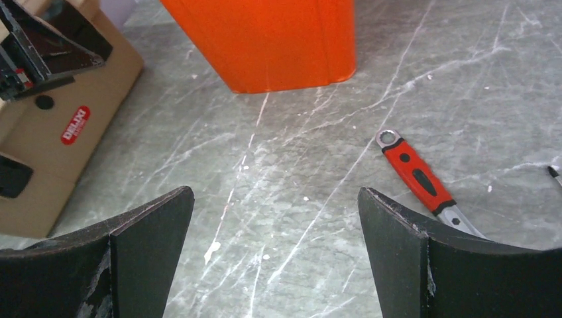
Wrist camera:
<question>How far does the arm still need to advance before the fingertips are even with the red-handled wrench near (412, 169)?</question>
<answer>14.4 cm</answer>
<question>Distance between end-effector fingertips and the bin near (276, 44)?</question>
<answer>32.0 cm</answer>
<question>Left or right of the claw is the red-handled wrench near (412, 169)?</question>
<answer>Right</answer>
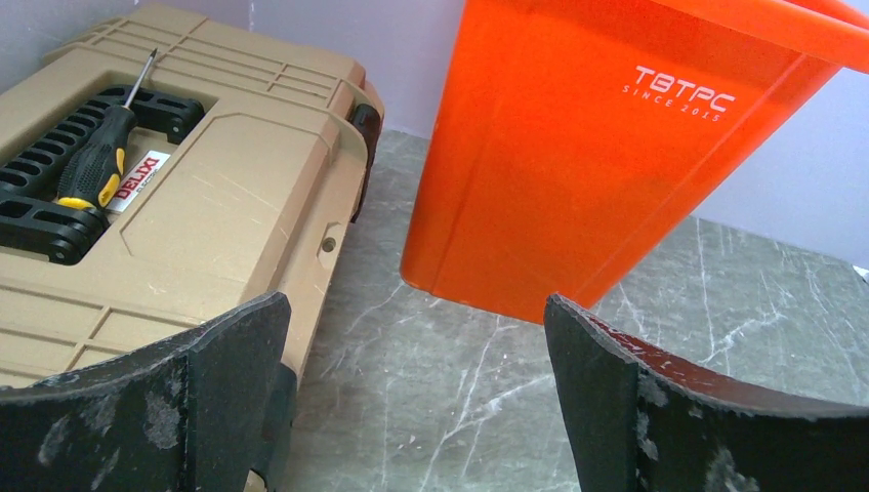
<question>How far does the arm still need to advance before the fingertips are even with the bin near (614, 101)?</question>
<answer>20.4 cm</answer>
<question>Left or right of the claw is the bin near (614, 101)?</question>
<answer>Right</answer>
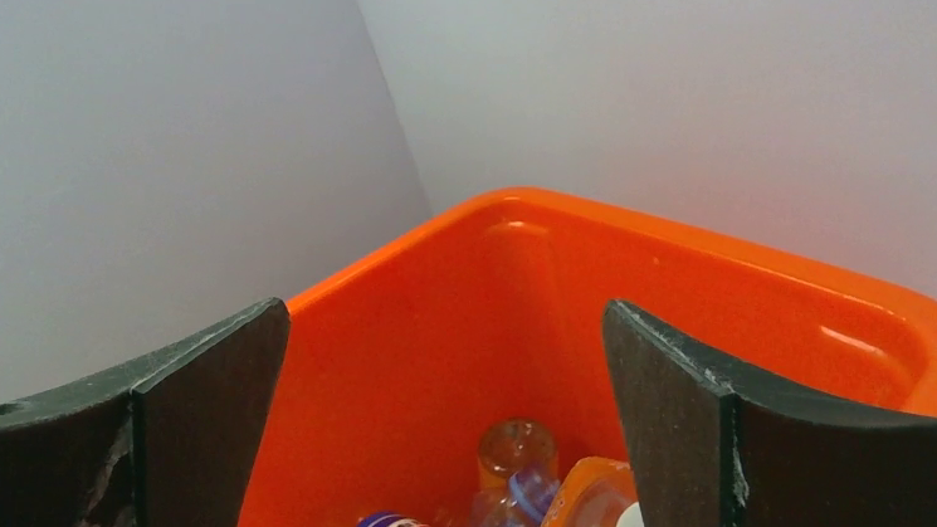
<question>How far does the arm still need to advance before the fingertips are even with the bottle near (517, 445)?</question>
<answer>7.1 cm</answer>
<question>Left or right of the claw is the bottle near (517, 445)?</question>
<answer>Right</answer>
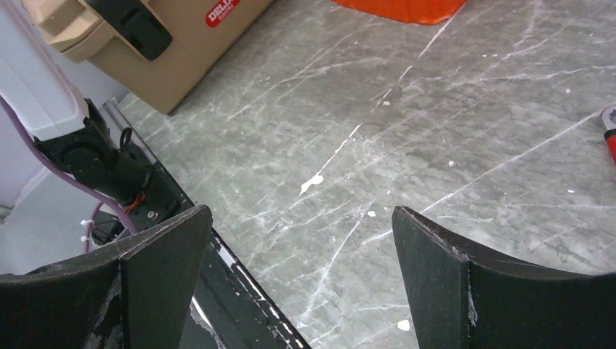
<question>How far does the arm still need to advance before the fingertips are even with the bin near (155, 41)?</question>
<answer>35.3 cm</answer>
<question>Left or right of the claw is the bin near (155, 41)?</question>
<answer>Left</answer>
